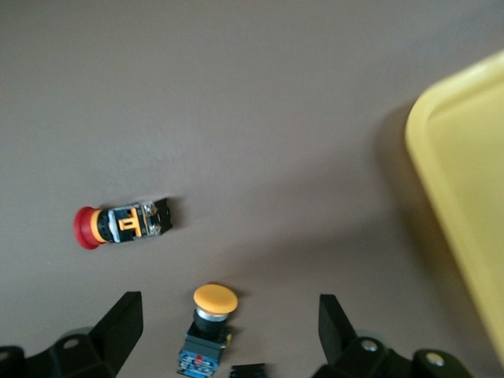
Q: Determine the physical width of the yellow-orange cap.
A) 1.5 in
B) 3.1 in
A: A
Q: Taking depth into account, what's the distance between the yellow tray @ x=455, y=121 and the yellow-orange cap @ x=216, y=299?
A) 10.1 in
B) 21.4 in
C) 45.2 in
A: A
